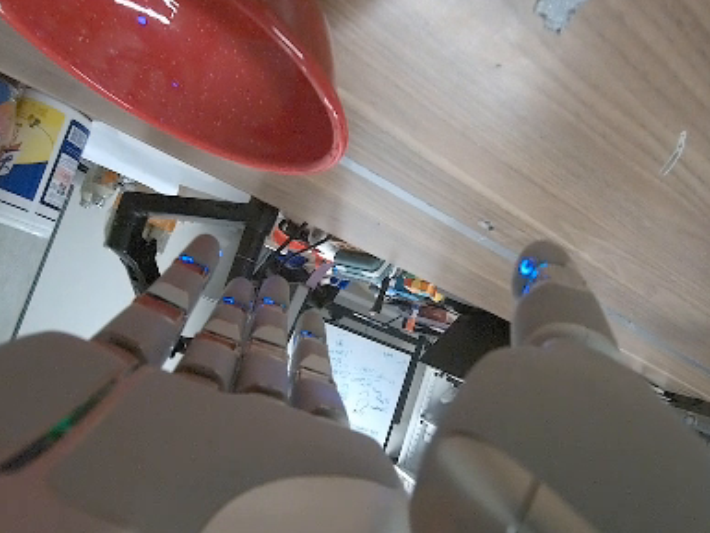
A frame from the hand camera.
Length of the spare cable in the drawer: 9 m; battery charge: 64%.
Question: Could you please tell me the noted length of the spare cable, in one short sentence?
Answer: The spare cable is noted as 9 m long.

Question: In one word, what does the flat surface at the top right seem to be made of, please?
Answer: Wood

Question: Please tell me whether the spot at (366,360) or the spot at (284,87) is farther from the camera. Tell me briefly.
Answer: The spot at (366,360), by depth.

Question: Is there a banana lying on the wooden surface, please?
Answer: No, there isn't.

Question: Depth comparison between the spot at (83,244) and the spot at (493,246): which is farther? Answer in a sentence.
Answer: My answer is the spot at (83,244).

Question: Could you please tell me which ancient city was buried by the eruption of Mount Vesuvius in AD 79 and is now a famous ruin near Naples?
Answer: Pompeii

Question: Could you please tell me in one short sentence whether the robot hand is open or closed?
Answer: The robot hand is open.

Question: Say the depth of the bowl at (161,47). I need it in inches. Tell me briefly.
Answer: Approximately 8.8 in.

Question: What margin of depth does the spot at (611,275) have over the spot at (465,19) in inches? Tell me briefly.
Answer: Something like 8.1 in.

